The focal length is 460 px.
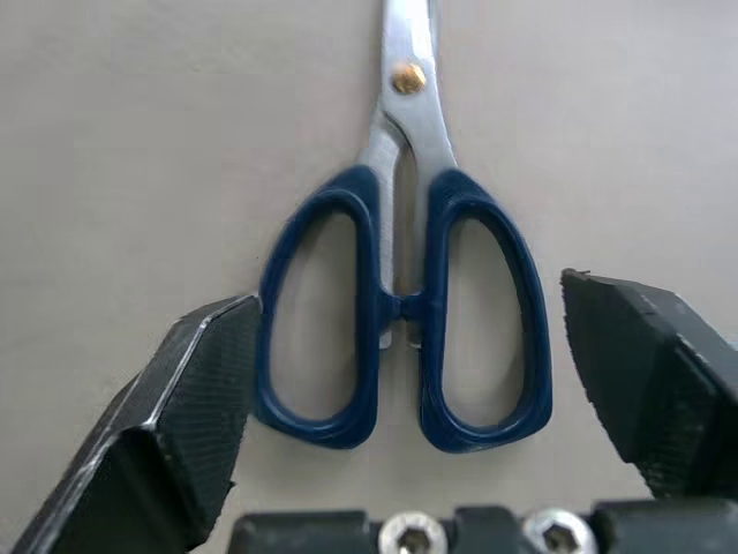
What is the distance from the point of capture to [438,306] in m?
0.121

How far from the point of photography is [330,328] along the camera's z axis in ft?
0.410

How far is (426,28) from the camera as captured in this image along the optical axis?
0.459 feet

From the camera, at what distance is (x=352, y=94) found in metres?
0.136

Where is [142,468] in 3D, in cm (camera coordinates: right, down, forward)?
(-3.0, 2.5, 6.0)

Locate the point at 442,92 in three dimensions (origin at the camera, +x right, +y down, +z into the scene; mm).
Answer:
(23, -56, 135)

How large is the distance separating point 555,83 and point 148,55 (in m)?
0.126

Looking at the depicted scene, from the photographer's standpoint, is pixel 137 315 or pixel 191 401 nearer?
pixel 191 401

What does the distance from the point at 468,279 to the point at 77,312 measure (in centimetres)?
10.7

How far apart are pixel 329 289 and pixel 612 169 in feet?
0.297

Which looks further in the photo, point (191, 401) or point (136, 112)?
point (136, 112)

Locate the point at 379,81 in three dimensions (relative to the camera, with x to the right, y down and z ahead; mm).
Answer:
(4, -60, 136)

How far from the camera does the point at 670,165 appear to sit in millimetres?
134

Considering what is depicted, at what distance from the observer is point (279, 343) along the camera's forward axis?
0.123m

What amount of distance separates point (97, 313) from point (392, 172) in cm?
9.0

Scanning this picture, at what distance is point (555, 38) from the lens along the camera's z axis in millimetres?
141

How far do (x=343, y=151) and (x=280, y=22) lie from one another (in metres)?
0.049

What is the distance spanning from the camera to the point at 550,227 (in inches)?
5.00

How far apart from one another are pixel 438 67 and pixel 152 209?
0.311ft

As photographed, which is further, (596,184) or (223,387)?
(596,184)

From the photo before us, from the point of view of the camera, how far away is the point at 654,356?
0.224ft
